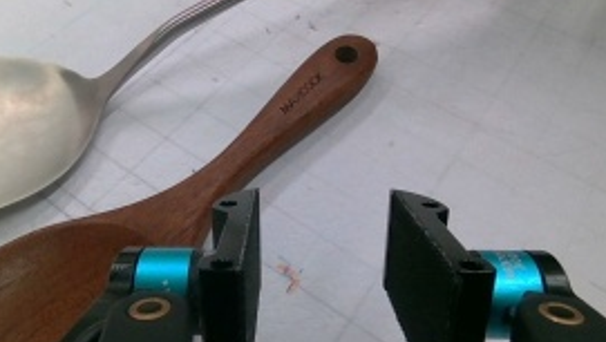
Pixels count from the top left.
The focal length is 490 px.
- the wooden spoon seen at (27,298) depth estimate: 5.4 in
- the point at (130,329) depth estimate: 2.5 in
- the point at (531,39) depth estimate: 9.2 in
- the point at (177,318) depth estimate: 2.6 in
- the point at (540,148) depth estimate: 7.7 in
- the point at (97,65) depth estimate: 8.2 in
